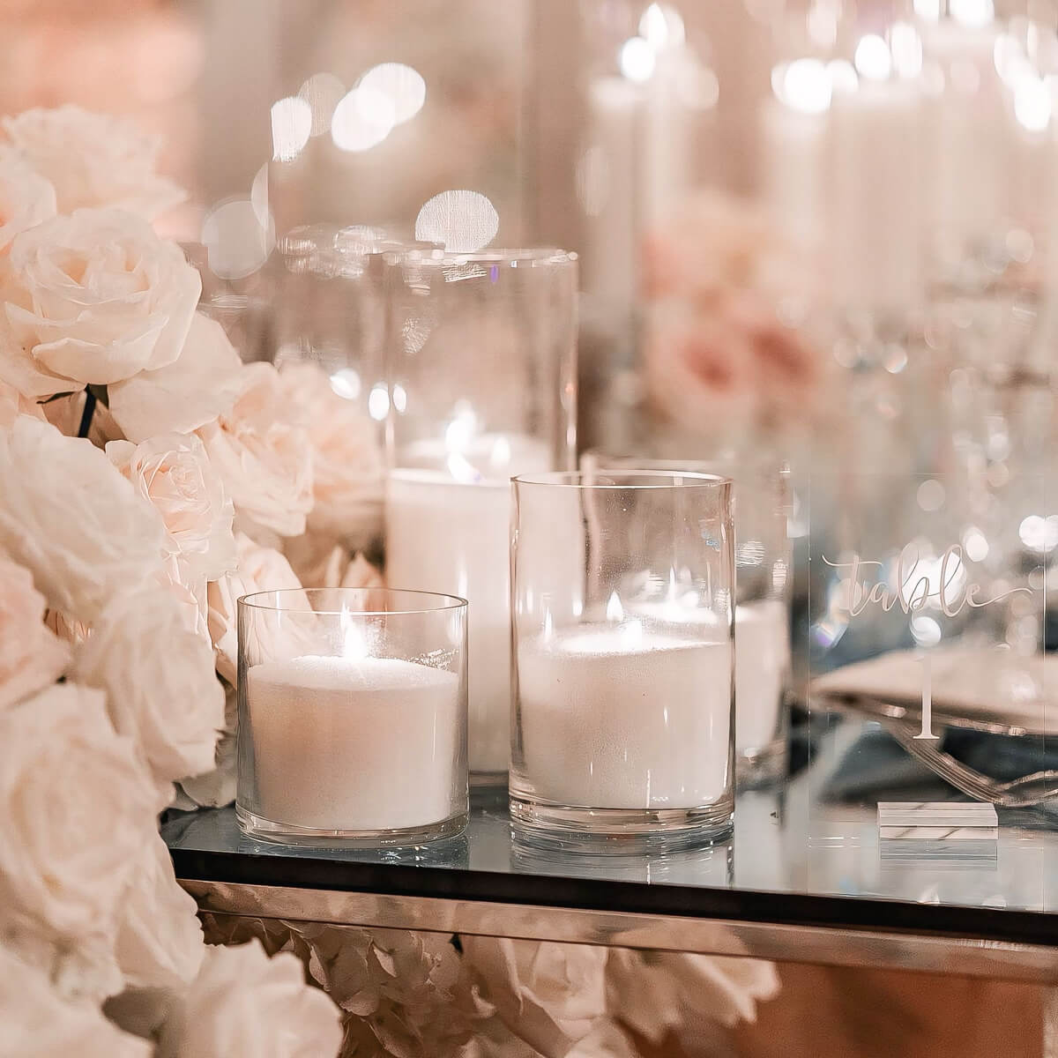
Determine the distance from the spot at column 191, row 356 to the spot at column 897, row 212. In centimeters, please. 96.8 centimetres
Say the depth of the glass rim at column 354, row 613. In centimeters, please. 86.0 centimetres
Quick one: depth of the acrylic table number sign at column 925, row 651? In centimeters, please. 90.4 centimetres
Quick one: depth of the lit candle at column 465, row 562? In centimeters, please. 94.4 centimetres
